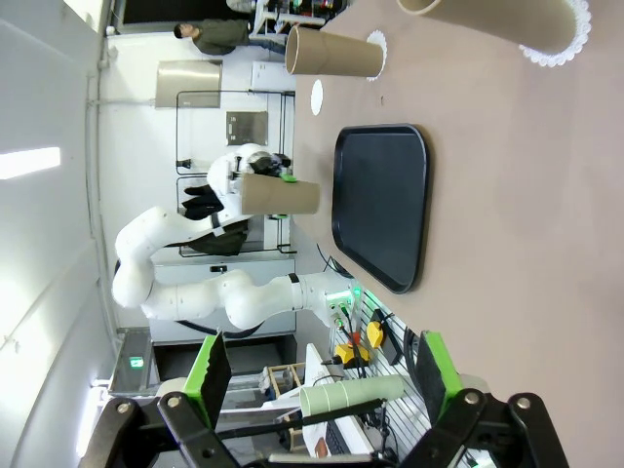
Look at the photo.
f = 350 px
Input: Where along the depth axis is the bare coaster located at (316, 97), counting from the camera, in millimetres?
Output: Maybe 898 millimetres.
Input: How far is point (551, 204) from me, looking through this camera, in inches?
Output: 11.1 inches.
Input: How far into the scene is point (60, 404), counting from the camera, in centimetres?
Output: 217.9 centimetres from the camera.
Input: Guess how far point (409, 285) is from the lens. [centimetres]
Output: That's 50.7 centimetres.
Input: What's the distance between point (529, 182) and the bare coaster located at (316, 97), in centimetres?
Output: Just about 71.7 centimetres.
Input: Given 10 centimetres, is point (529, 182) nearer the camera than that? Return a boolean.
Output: false
